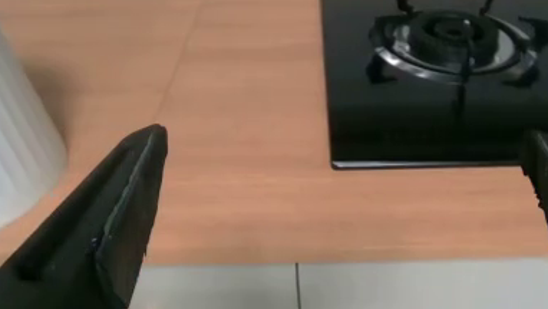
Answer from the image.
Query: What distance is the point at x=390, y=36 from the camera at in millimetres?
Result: It's about 572 millimeters away.
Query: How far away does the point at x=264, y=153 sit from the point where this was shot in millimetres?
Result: Depth: 443 millimeters.
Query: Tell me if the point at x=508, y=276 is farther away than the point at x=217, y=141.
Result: No
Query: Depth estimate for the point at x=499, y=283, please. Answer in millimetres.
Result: The depth is 378 millimeters.
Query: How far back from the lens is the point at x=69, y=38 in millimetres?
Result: It's 648 millimeters away.
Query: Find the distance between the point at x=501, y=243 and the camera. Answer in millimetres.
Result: Estimated at 353 millimeters.
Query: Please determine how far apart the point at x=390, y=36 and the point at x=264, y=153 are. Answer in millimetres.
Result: They're about 248 millimeters apart.
